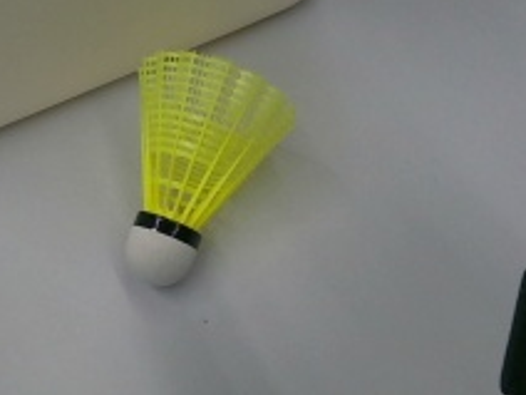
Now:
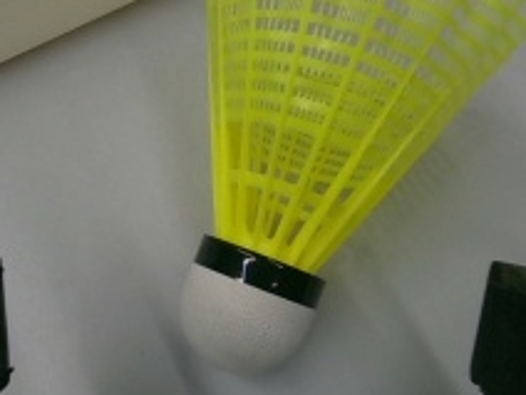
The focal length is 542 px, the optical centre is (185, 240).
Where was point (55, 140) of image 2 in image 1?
[51, 166]
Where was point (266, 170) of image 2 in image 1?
[168, 176]
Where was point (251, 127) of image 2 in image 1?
[161, 155]
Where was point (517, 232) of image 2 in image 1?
[310, 216]
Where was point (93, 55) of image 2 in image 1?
[74, 116]
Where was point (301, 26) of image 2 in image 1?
[183, 107]
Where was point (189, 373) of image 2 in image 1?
[130, 292]
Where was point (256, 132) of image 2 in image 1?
[163, 158]
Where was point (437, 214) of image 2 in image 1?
[269, 207]
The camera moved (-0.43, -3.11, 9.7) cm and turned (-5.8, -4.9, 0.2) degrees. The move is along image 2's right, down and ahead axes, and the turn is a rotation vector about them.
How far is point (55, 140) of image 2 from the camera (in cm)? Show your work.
Same point in image 1: (51, 166)
Lens distortion: small
Without the rotation = (51, 166) rotated by (5.8, 4.9, -0.2) degrees = (97, 111)
Parallax in x = 97 - 55 = 42 px
Pixels from centre = 97 - 185 = -88 px
Depth = (focal length * move right - pixels from centre * move ahead) / parallax = (542 * (-0.43) - (-88) * 9.7) / 42 = (-233.06 - (-853.6)) / 42 = 620.54 / 42 = 14.8 cm
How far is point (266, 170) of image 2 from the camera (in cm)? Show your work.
Same point in image 1: (168, 176)
Lens distortion: small
Without the rotation = (168, 176) rotated by (5.8, 4.9, -0.2) degrees = (214, 119)
Parallax in x = 214 - 266 = -52 px
Pixels from centre = 214 - 185 = 29 px
Depth = (focal length * move right - pixels from centre * move ahead) / parallax = (542 * (-0.43) - 29 * 9.7) / (-52) = (-233.06 - 281.3) / (-52) = -514.36 / (-52) = 9.9 cm
